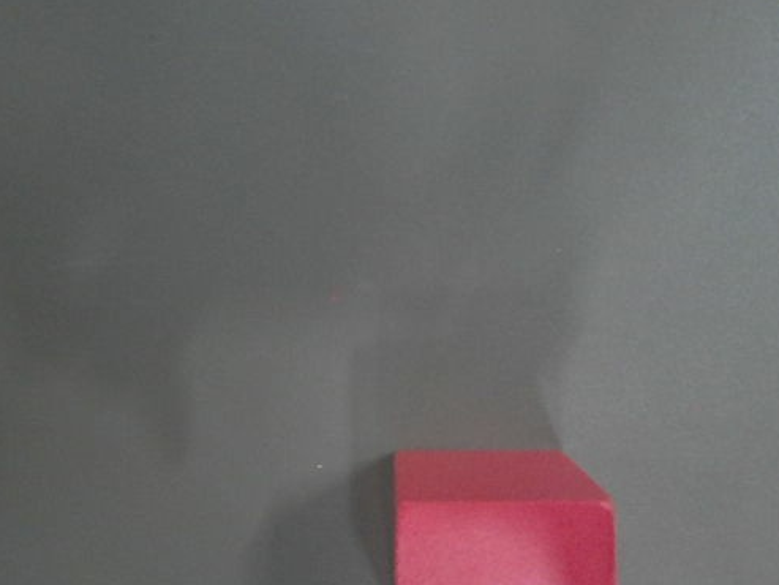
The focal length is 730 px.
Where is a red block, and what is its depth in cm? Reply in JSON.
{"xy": [504, 574], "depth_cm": 17.0}
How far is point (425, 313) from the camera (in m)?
0.218
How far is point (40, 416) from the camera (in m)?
0.221
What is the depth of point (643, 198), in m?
0.215
